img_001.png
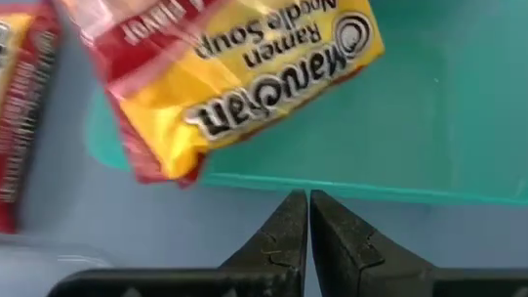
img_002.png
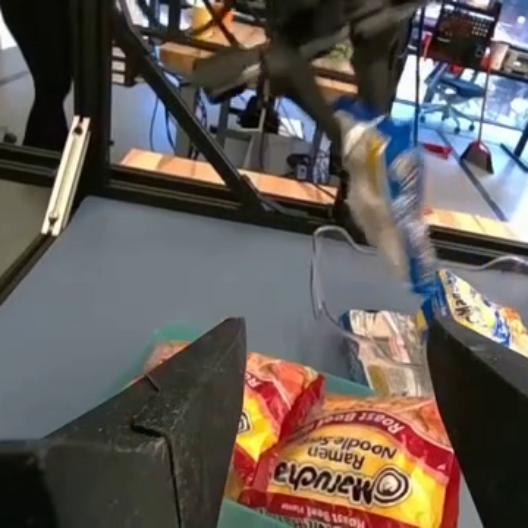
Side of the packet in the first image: left.
